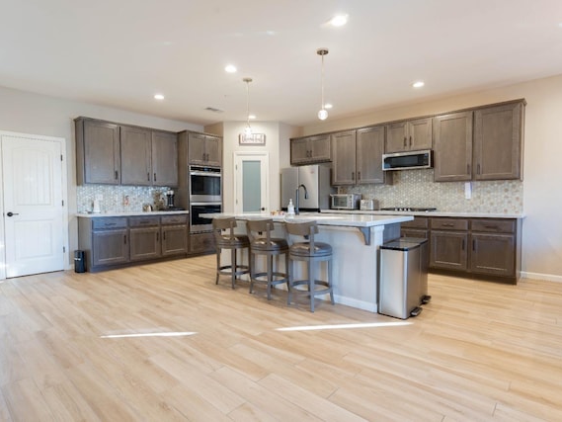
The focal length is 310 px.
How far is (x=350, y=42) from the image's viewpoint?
3.29m

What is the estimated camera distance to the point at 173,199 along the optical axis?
6.47m

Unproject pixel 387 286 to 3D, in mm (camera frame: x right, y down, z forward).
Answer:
(1057, 743, 3108)

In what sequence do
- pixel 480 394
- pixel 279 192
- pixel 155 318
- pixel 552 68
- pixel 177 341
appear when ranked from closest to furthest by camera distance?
pixel 480 394 → pixel 177 341 → pixel 155 318 → pixel 552 68 → pixel 279 192

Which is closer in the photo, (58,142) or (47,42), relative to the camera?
(47,42)

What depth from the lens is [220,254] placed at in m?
4.62

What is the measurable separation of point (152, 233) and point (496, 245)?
5381mm

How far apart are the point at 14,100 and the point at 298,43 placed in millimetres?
4380

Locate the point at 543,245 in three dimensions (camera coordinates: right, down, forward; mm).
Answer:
(3668, 482, 4368)

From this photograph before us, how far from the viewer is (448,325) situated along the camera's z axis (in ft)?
9.44

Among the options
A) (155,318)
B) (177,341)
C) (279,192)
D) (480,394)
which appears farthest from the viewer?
(279,192)

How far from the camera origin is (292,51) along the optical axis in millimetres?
3534

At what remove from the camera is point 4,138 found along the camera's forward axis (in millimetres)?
4618

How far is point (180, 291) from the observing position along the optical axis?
403cm

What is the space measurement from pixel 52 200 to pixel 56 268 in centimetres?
111

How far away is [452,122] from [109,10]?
461cm

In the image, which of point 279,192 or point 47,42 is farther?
point 279,192

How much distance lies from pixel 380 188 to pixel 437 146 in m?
1.28

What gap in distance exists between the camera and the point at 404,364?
2218mm

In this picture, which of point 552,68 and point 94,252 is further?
point 94,252

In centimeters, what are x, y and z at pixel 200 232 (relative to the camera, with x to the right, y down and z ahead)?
(-161, 44, 635)

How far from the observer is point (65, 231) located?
5.23m

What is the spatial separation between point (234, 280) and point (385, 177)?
327 cm
